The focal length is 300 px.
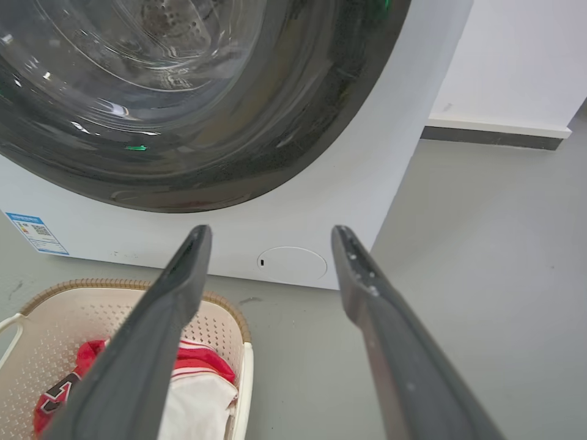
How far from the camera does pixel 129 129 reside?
33.2 cm

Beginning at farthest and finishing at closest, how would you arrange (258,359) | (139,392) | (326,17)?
1. (258,359)
2. (326,17)
3. (139,392)

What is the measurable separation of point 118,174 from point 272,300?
1.101 ft

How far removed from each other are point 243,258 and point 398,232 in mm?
370

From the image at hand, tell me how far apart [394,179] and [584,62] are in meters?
0.818

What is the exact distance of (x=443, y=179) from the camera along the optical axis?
82.9cm

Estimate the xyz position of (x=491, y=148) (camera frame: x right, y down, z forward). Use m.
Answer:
(0.598, -0.219, 0.952)

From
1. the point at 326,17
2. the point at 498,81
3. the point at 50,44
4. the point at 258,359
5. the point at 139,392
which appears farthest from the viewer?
the point at 498,81

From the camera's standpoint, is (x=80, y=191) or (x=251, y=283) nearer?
(x=80, y=191)

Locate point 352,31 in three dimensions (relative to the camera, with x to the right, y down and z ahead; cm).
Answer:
(4.4, -14.1, 22.5)

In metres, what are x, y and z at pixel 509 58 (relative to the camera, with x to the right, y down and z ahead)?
(0.547, -0.411, 0.786)

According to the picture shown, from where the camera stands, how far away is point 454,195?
0.787 m

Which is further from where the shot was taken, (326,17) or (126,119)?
(126,119)

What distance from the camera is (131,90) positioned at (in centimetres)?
33.5

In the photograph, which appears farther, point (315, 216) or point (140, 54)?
point (315, 216)

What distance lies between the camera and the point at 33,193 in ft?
1.407

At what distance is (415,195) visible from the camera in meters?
0.781

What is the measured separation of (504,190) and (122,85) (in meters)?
0.884

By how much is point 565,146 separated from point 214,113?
3.745ft

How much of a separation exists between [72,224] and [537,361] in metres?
0.802

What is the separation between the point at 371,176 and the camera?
0.359 m

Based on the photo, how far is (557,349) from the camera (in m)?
0.523

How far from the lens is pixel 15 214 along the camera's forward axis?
1.548 feet
